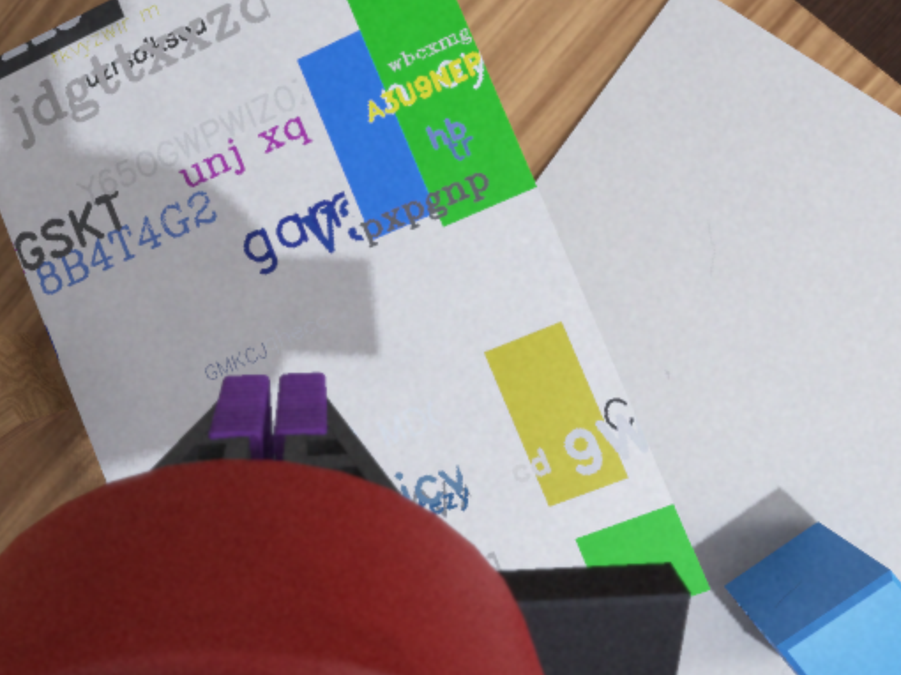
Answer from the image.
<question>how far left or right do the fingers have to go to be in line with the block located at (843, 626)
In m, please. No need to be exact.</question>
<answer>Right by 0.13 m</answer>
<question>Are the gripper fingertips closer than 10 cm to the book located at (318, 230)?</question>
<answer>Yes</answer>
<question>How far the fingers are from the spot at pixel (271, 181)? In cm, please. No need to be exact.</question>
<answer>9 cm</answer>
